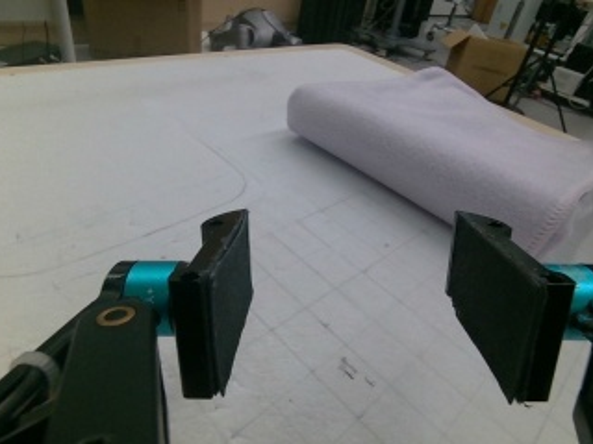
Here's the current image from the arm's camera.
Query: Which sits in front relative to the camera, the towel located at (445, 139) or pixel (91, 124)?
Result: The towel located at (445, 139)
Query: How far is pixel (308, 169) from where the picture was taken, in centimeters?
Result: 27.3 centimeters
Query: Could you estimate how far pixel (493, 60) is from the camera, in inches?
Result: 98.3 inches
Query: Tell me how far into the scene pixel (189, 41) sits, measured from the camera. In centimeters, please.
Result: 211.3 centimeters
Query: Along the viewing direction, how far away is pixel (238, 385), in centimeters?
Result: 14.3 centimeters
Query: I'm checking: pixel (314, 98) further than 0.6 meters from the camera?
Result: No
